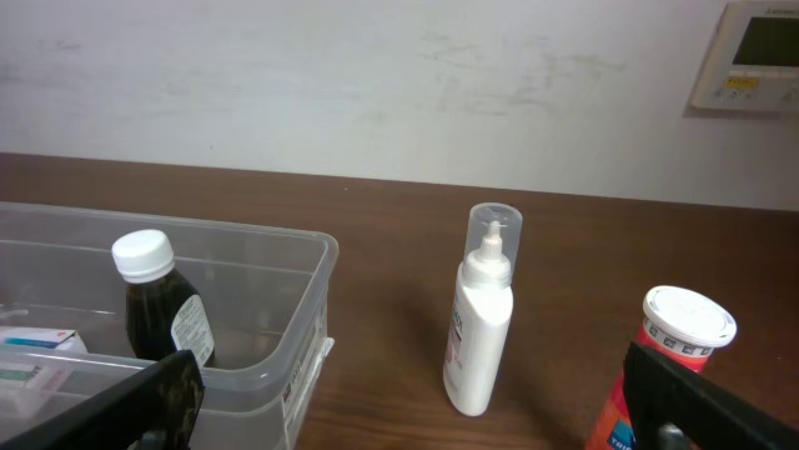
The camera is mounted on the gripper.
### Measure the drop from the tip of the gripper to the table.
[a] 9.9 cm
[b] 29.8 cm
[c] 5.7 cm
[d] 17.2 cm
d

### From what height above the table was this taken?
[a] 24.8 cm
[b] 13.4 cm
a

